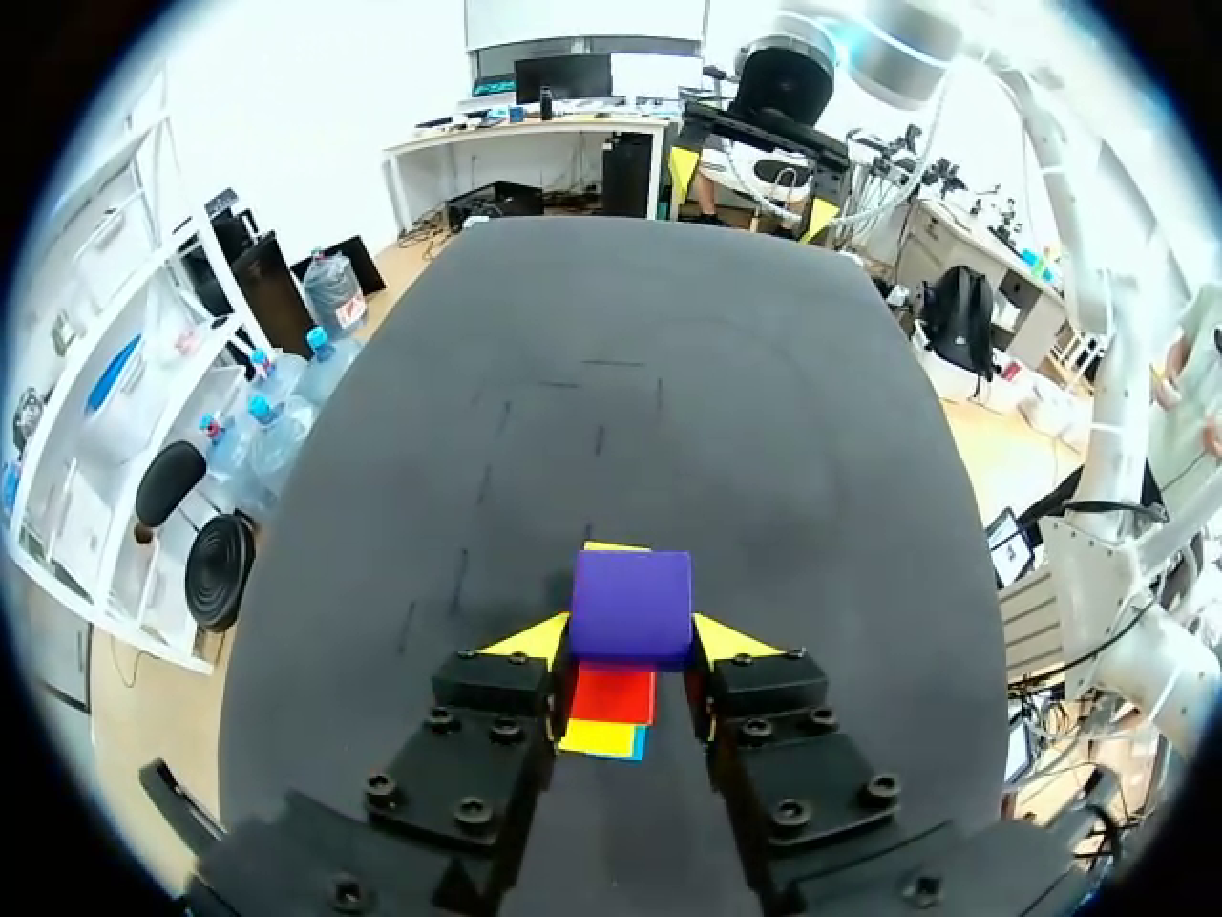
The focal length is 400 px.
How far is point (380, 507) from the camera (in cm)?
27.9
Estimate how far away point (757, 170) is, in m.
1.48
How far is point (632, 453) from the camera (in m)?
0.32
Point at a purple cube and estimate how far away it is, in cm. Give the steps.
Position in the image: (631, 619)
Edges: (572, 607), (692, 609)
Size in pixels = √((692 - 572)² + (609 - 607)²) = 120 px
Physical size ≈ 3.2 cm
Depth = focal length × physical size / size in pixels = 400 × 3.2 / 120 = 10.7 cm
